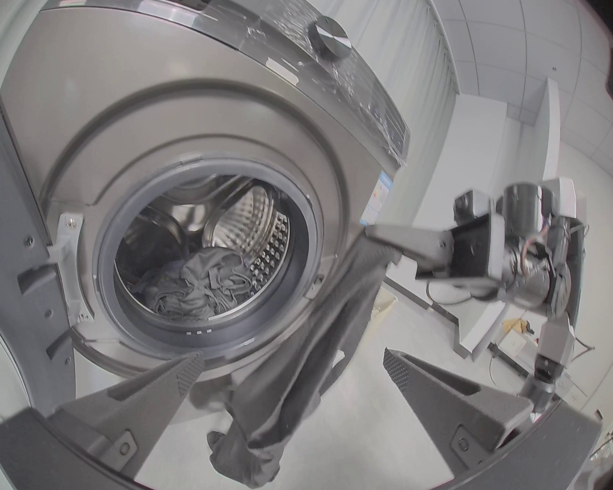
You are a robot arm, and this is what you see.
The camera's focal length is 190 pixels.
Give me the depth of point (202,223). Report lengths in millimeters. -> 450 mm
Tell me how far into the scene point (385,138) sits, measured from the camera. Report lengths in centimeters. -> 29.9 cm
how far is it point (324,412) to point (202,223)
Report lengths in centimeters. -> 72.7 cm
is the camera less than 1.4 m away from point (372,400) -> yes
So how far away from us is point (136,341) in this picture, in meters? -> 0.181 m
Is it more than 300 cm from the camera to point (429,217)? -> no
